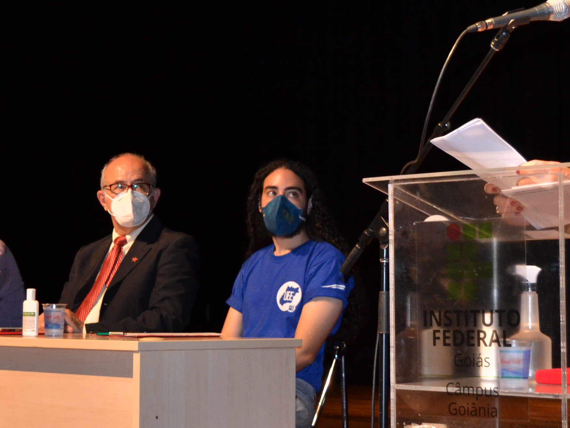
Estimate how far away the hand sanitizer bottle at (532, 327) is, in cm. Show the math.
Edges: (515, 264), (531, 377)
Actual span ≈ 17.4 cm
Span in the image = √((531 − 515)² + (377 − 264)²) = 114 px
Focal length ≈ 1190 px
Distance = focal length × actual span / span in the image = 1190 × 17.4 / 114 = 181.6 cm
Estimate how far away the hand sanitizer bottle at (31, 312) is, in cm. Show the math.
Edges: (31, 288), (30, 336)
Actual span ≈ 12.5 cm
Span in the image = √((31 − 30)² + (336 − 288)²) = 48 px
Distance = focal length × actual span / span in the image = 1190 × 12.5 / 48 = 309.9 cm
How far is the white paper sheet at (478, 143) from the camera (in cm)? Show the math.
Edges: (430, 141), (526, 163)
Actual span ≈ 14.7 cm
Span in the image = √((526 − 430)² + (163 − 141)²) = 98 px
Distance = focal length × actual span / span in the image = 1190 × 14.7 / 98 = 178.5 cm
